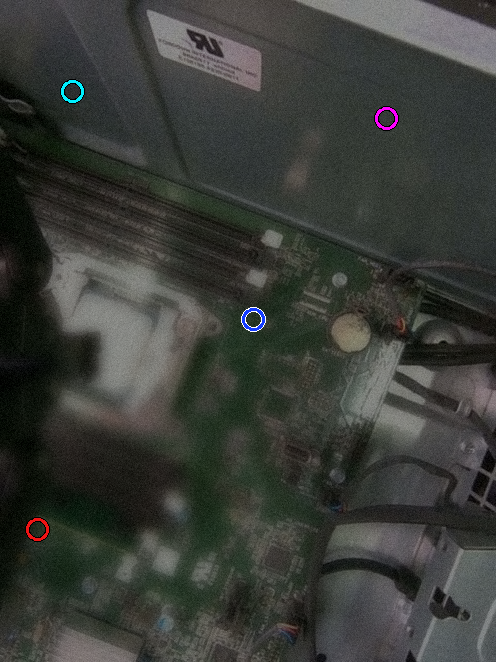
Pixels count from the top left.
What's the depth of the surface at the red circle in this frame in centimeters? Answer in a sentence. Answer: It's roughly 21.2 cm from the lens.
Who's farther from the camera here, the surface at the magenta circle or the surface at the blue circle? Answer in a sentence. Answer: That would be the surface at the blue circle.
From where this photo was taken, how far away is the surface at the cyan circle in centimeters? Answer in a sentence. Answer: That's 16.6 cm.
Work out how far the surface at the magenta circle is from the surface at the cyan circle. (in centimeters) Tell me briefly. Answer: 13.1 cm
